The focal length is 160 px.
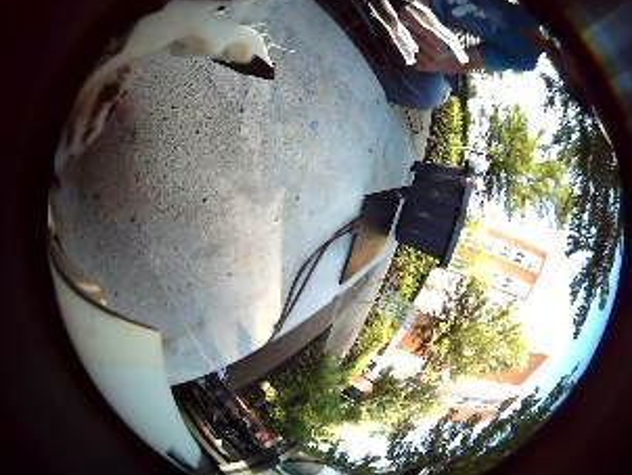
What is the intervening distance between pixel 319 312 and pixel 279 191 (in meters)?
1.80

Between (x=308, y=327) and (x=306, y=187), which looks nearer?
(x=306, y=187)

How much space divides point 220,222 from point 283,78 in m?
0.16

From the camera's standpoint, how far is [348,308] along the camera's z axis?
257.4 centimetres

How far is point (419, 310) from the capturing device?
471.3cm

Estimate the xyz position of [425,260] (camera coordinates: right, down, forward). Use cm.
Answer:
(334.8, 79.4, 417.8)

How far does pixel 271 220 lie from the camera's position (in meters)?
0.18

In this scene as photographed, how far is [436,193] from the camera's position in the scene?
0.59 metres

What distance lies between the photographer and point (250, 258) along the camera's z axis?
0.18m

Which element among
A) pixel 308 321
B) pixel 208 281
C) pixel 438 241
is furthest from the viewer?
pixel 308 321

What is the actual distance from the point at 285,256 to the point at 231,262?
3.17 inches

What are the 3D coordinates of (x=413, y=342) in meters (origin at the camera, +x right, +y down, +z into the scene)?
(3.087, 3.597, 4.110)

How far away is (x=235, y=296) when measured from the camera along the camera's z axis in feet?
0.61

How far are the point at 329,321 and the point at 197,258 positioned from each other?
7.626 ft

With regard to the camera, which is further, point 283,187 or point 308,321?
point 308,321

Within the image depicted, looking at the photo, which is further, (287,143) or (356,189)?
(356,189)

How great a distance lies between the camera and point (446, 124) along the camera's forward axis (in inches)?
113.44

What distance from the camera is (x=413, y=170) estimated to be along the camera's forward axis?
0.66 meters

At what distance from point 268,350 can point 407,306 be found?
4715 mm

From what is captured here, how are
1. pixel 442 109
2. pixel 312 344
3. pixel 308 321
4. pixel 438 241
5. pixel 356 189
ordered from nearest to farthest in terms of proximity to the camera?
pixel 356 189, pixel 438 241, pixel 308 321, pixel 312 344, pixel 442 109

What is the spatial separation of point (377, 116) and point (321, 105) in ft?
0.66

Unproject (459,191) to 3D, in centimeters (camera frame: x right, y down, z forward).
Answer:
(63.4, -18.9, 50.7)

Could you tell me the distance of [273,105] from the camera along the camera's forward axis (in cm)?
12.4
